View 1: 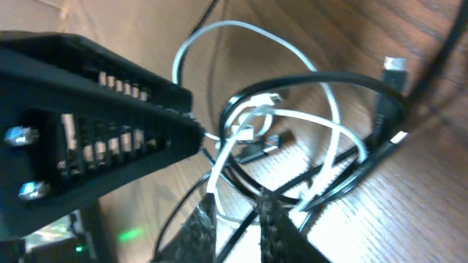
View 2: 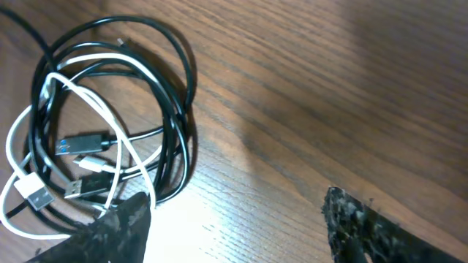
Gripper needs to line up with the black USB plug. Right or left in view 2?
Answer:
left
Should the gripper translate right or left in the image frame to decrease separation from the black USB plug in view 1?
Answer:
right
